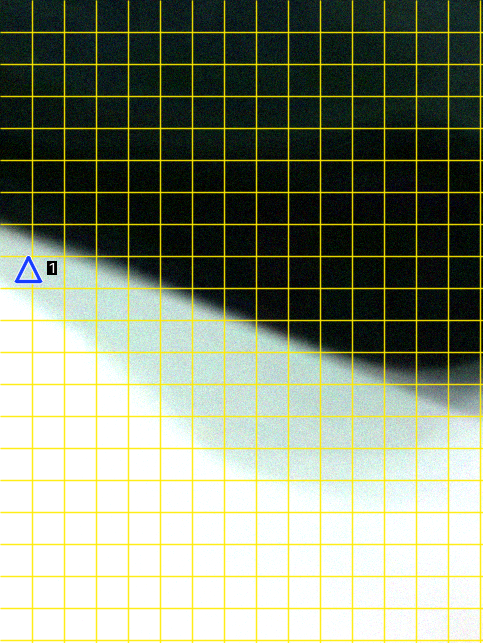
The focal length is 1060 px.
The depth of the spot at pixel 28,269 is 22.3cm.
